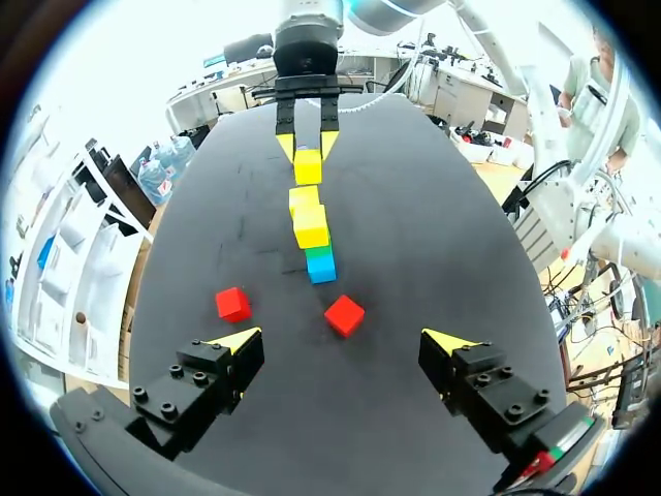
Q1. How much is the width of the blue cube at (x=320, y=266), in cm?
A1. Somewhere near 3.1cm.

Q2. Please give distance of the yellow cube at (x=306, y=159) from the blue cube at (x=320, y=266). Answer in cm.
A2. Close to 12.2cm.

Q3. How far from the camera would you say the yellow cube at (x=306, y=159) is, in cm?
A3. 22.9cm.

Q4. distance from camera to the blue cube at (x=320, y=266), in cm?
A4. Depth: 24.1cm.

